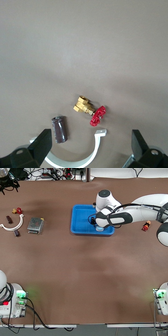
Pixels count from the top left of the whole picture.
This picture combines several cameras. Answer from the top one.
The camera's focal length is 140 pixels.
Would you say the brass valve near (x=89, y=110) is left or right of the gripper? Left
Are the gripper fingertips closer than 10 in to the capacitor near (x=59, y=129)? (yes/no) Yes
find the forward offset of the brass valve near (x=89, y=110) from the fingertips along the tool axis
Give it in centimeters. 15.5 cm
